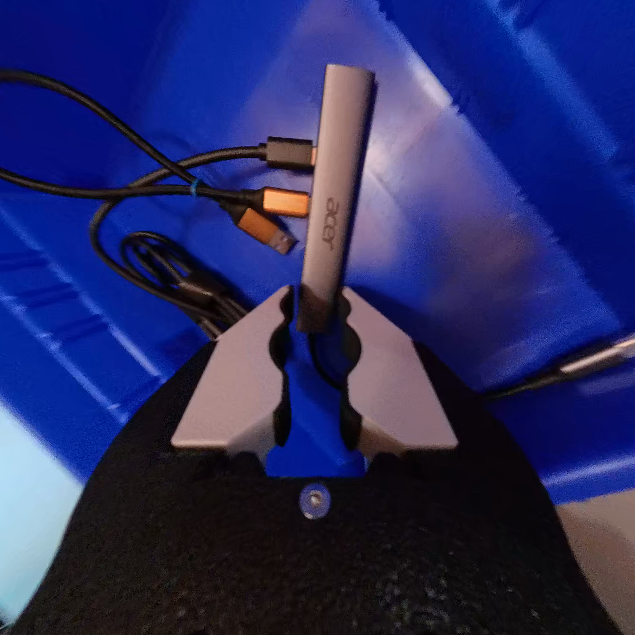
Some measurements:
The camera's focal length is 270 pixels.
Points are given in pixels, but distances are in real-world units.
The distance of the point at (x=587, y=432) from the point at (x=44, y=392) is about 23.4 centimeters.
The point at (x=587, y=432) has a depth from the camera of 10.9 centimeters.
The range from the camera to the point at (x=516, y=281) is 12.7 centimeters.
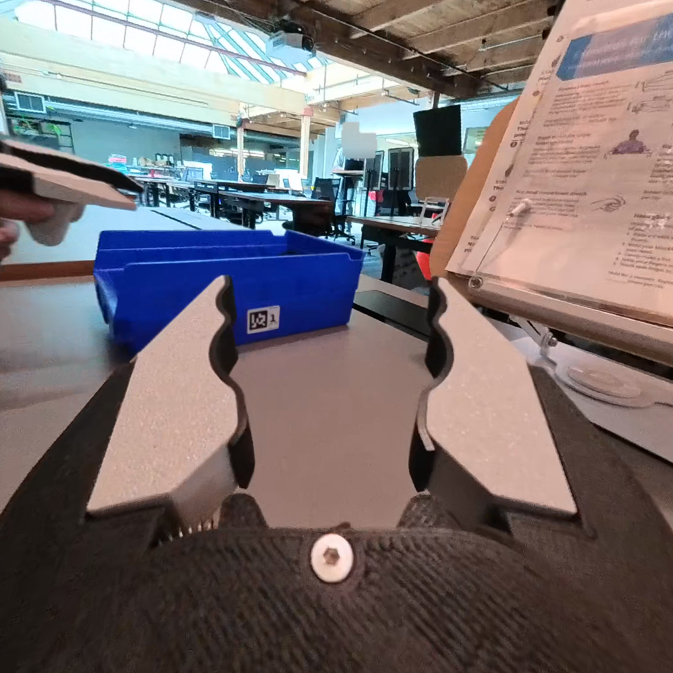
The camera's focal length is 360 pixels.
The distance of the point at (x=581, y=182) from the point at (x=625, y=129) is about 5.3 centimeters.
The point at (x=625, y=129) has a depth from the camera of 29.4 centimeters.
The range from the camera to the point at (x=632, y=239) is 27.4 centimeters.
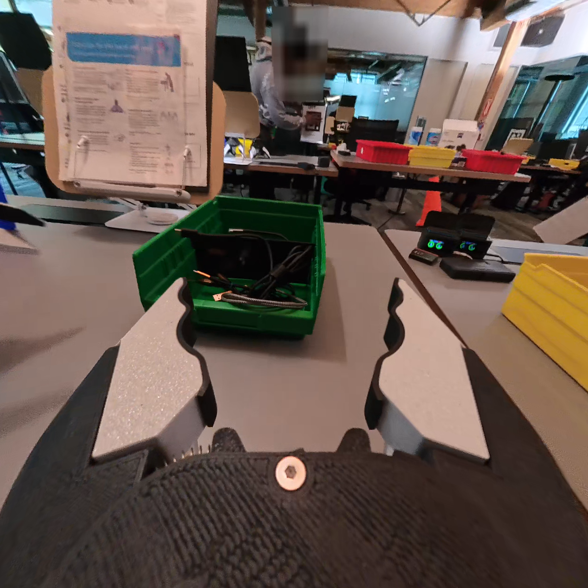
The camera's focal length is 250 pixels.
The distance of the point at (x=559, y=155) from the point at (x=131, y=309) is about 621.3 centimeters.
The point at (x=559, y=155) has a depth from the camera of 410.1 centimeters.
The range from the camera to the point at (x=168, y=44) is 48.1 centimeters.
